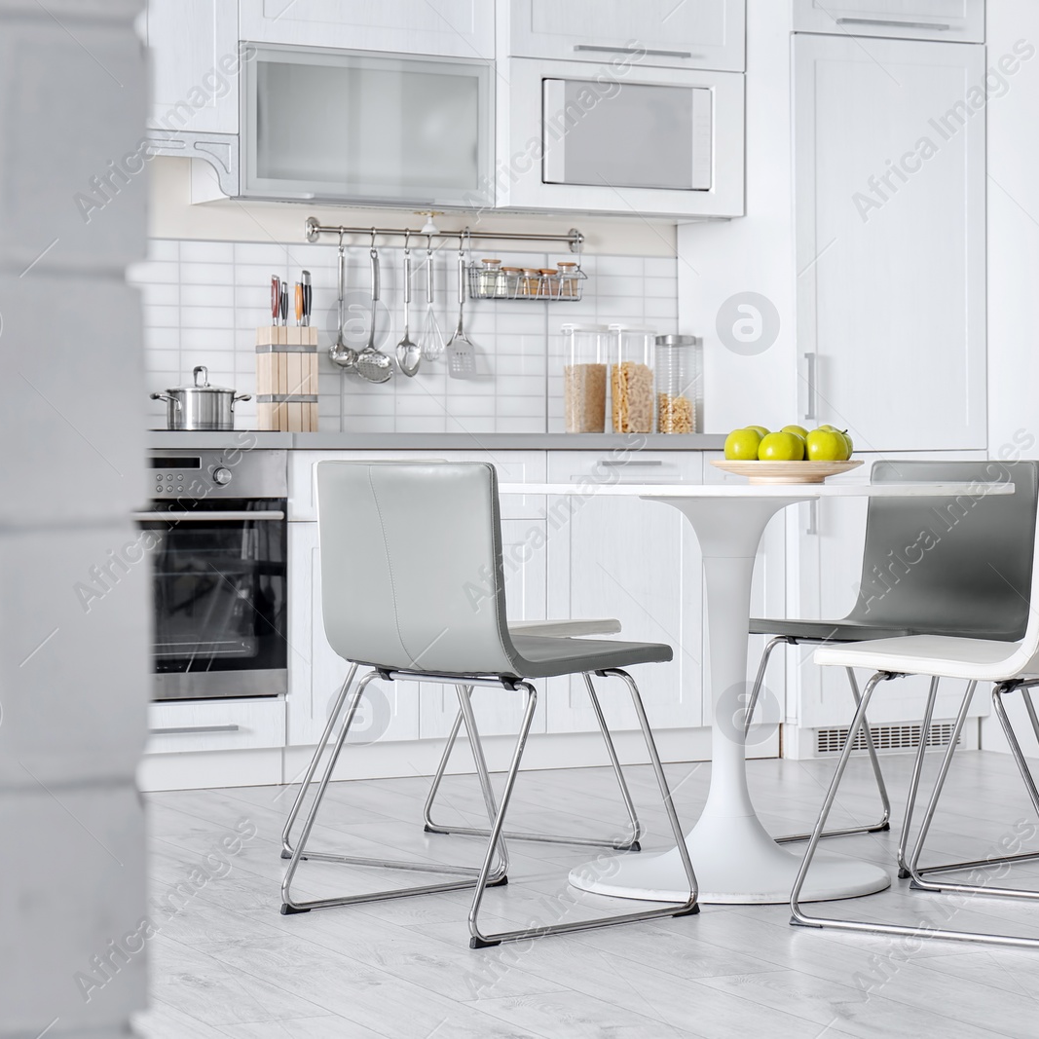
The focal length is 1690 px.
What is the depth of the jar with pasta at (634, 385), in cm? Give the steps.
Opposite edges: (631, 327), (631, 433)
Actual span ≈ 31.4 cm
Span in the image = 433 - 327 = 106 px
Distance from the camera = focal length · actual span / span in the image = 1690 · 31.4 / 106 = 500.6 cm
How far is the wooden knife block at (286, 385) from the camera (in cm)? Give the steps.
Opposite edges: (286, 325), (286, 431)
Actual span ≈ 29.5 cm
Span in the image = 431 - 325 = 106 px
Distance from the camera = focal length · actual span / span in the image = 1690 · 29.5 / 106 = 470.3 cm
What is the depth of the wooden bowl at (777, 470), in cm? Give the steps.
Opposite edges: (710, 464), (862, 464)
Actual span ≈ 26.7 cm
Span in the image = 862 - 710 = 152 px
Distance from the camera = focal length · actual span / span in the image = 1690 · 26.7 / 152 = 296.9 cm
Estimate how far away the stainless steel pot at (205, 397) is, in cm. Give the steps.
Opposite edges: (150, 395), (251, 396)
Actual span ≈ 26.2 cm
Span in the image = √((251 - 150)² + (396 - 395)²) = 101 px
Distance from the camera = focal length · actual span / span in the image = 1690 · 26.2 / 101 = 438.4 cm
